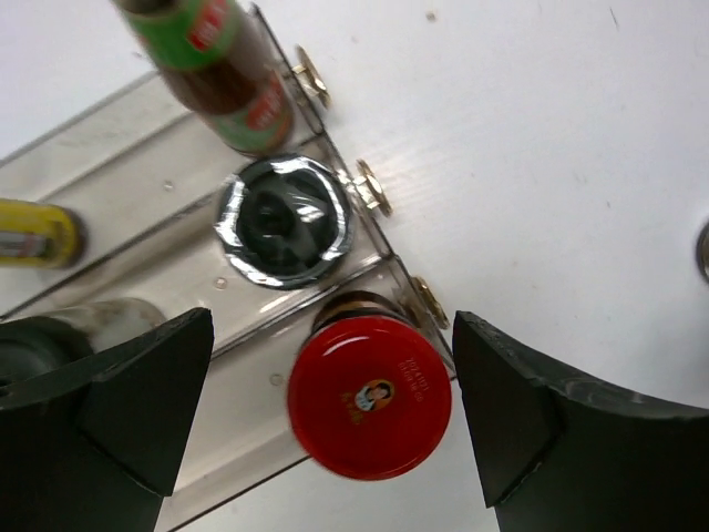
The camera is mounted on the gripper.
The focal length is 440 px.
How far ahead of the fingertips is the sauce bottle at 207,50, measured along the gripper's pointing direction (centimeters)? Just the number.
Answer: 9.1
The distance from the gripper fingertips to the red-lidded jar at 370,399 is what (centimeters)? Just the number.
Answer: 4.4
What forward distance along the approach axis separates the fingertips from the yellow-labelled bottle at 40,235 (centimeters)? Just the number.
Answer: 9.8
